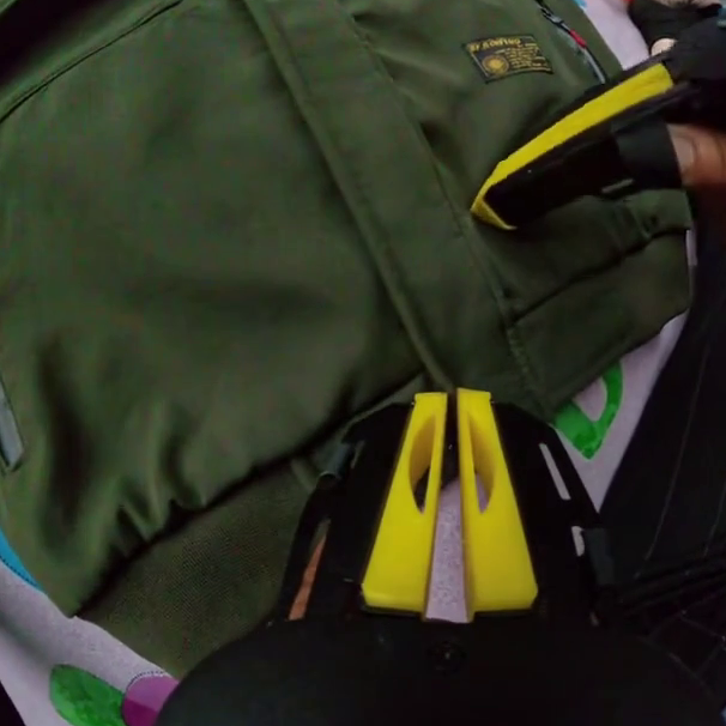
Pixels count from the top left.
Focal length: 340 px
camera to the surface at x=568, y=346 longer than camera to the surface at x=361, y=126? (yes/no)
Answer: yes
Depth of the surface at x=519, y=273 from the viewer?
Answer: 145 mm
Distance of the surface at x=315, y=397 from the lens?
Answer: 127 mm
